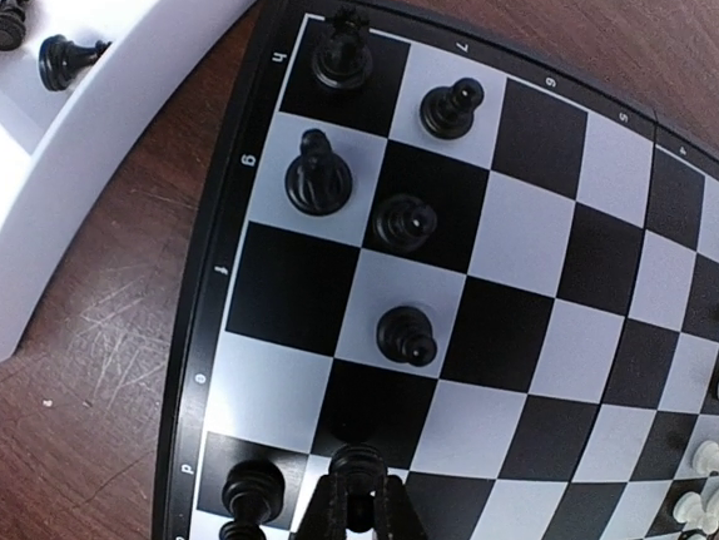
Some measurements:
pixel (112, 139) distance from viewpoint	107 mm
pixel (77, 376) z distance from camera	125 mm
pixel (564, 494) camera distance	130 mm
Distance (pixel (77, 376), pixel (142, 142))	85 mm
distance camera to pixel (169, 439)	114 mm
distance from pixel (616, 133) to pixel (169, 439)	177 mm
